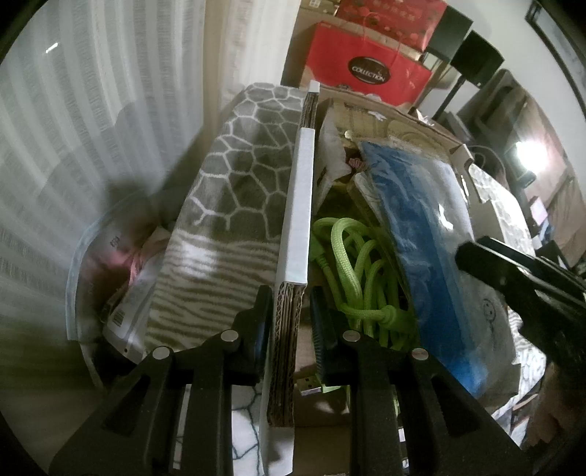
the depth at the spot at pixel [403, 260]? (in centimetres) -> It's roughly 11cm from the lens.
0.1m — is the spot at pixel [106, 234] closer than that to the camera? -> no
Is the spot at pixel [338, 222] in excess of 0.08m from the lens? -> yes
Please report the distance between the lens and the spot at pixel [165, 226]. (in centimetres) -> I'd estimate 45cm.
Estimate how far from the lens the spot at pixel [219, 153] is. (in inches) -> About 7in.
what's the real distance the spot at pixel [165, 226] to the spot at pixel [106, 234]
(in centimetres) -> I'd say 16cm.
